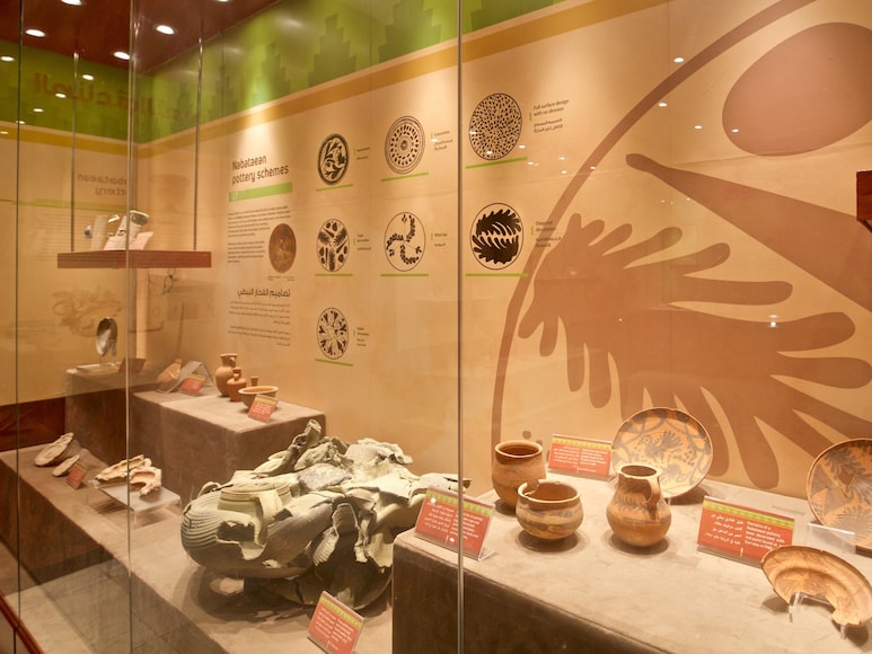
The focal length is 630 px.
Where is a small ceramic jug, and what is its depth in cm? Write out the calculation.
Position in the image: (639, 506)
Edge pixels: (634, 464), (642, 546)
Span in the image = sqrt((642 - 634)^2 + (546 - 464)^2) = 82 px
True span: about 10.8 cm
Distance = focal length * true span / span in the image = 630 * 10.8 / 82 = 83.0 cm
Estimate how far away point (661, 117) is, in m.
1.124
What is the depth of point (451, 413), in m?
0.838
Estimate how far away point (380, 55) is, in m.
0.887
